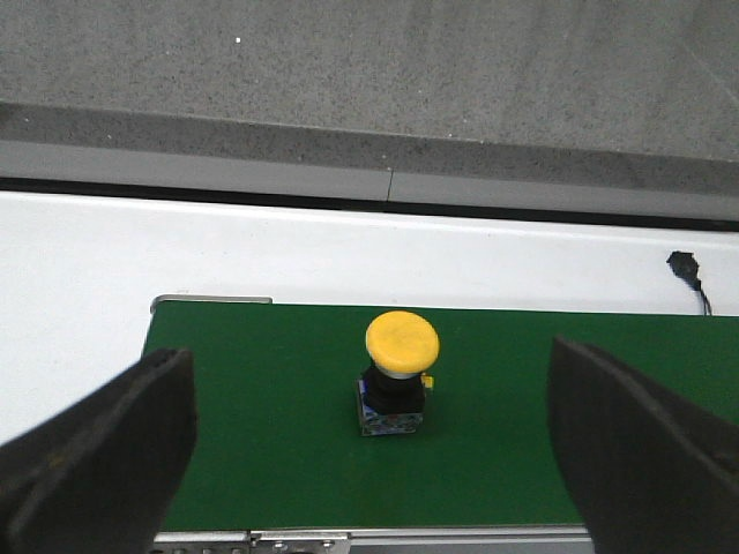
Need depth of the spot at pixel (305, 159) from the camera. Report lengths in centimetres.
About 53.0 centimetres
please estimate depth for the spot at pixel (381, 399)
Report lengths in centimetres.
About 29.9 centimetres
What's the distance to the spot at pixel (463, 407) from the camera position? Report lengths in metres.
About 0.345 metres
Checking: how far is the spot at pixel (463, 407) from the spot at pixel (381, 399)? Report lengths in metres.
About 0.071 metres
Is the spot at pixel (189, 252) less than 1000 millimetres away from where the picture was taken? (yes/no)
Yes
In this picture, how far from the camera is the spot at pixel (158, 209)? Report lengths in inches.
About 21.5 inches
